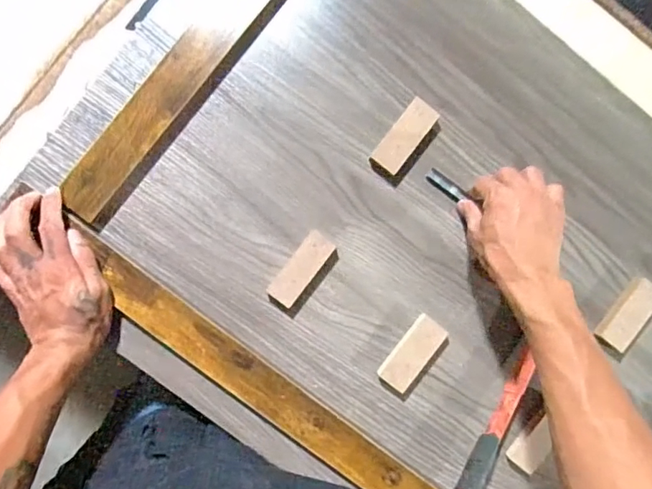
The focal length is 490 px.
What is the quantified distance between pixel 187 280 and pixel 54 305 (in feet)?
0.393

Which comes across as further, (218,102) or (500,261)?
(218,102)

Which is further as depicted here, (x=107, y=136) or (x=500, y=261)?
(x=107, y=136)

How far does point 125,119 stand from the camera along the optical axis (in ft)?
1.617

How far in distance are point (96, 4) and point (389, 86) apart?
1.019 feet

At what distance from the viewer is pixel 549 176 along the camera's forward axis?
0.521 meters

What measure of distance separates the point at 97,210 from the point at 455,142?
37.0 cm

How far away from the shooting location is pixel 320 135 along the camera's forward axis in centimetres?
51.6

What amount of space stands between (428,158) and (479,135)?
0.060m

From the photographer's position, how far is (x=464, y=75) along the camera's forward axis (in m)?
0.512

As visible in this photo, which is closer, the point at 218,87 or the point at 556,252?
the point at 556,252

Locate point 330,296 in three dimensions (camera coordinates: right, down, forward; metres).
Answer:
(0.005, 0.055, 0.526)

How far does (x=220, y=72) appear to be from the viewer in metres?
0.506

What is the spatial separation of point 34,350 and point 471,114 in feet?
1.597

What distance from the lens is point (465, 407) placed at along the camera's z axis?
0.528 metres

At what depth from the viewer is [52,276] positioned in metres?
0.468

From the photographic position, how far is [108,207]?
506mm

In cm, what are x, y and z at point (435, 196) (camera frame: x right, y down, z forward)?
(11.7, -5.1, 52.2)

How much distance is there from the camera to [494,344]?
0.524m

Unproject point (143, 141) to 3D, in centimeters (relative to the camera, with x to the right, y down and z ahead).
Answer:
(-17.9, -10.2, 50.0)

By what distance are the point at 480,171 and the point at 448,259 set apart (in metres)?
0.100
